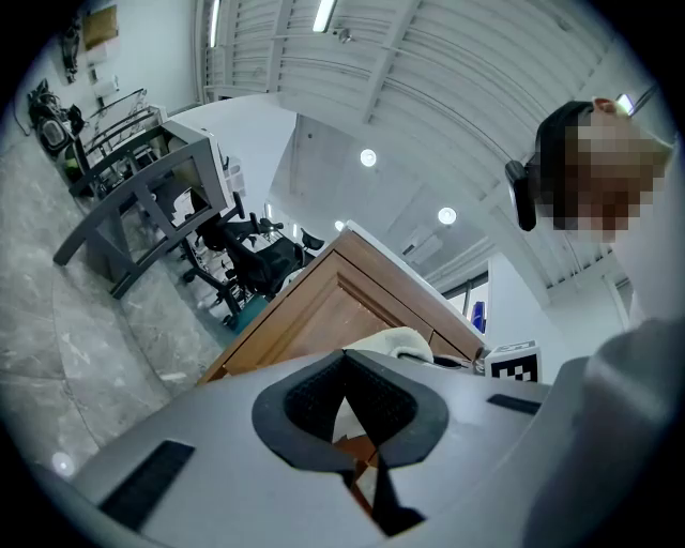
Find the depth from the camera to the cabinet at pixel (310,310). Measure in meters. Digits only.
0.270
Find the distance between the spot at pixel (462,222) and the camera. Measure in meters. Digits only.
4.155
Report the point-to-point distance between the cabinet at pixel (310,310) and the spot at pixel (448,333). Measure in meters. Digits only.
0.318
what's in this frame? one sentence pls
A tilted fisheye view from a gripper in a bright indoor space, with panelled furniture ahead, office chairs and a metal frame to the left, and a person with a blurred face at the upper right.
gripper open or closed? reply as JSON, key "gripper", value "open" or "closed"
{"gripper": "closed"}
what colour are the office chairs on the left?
The office chairs are black.
